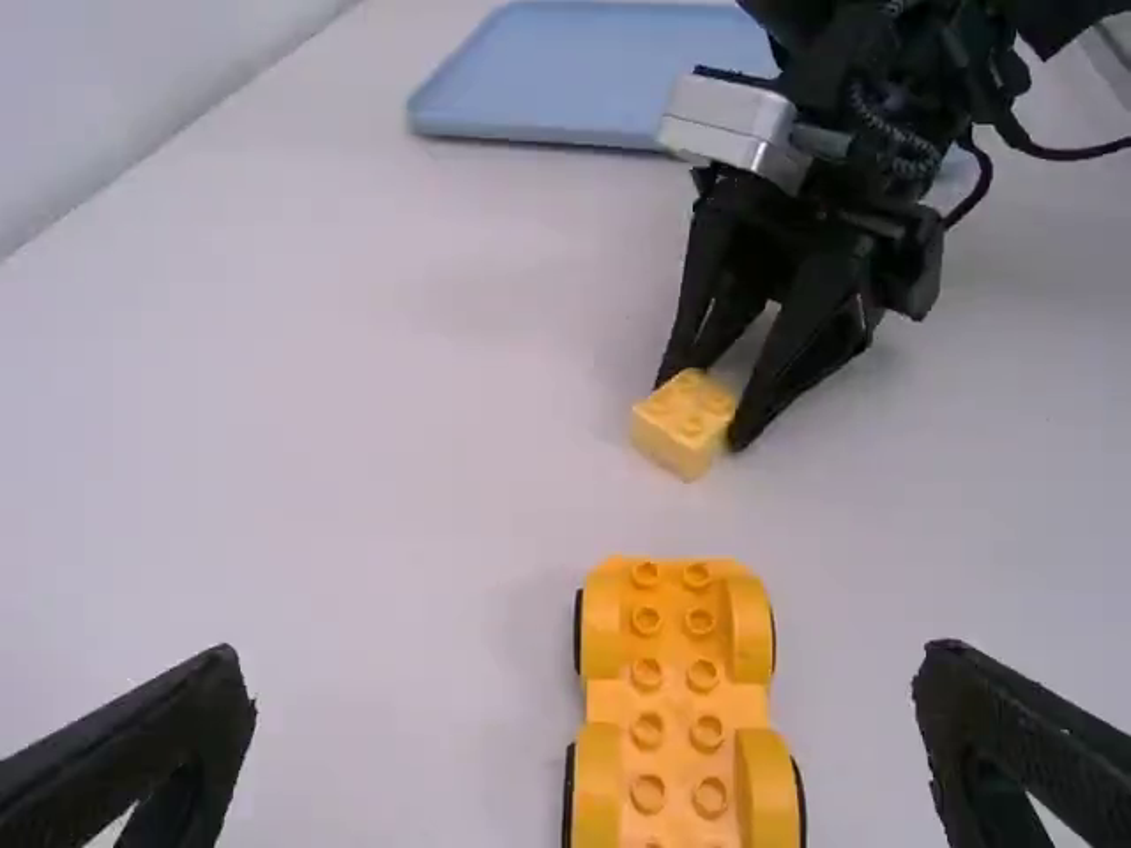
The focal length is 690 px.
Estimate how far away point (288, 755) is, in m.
0.205
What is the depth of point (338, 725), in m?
0.211
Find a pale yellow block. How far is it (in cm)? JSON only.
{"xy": [681, 419], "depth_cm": 26.9}
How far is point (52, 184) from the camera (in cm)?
43.3
